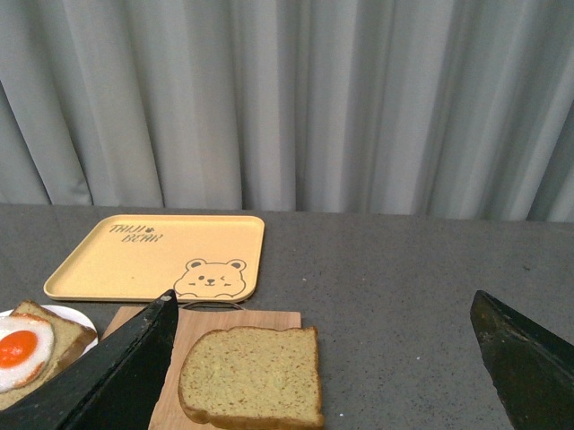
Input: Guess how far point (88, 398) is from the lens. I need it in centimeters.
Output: 6 cm
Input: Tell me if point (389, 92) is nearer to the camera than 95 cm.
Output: yes
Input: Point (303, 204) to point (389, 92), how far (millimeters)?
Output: 281 mm
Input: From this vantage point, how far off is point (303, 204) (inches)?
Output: 31 in
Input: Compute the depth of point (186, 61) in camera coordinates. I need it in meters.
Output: 0.58 m
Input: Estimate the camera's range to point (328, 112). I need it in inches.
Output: 26 in
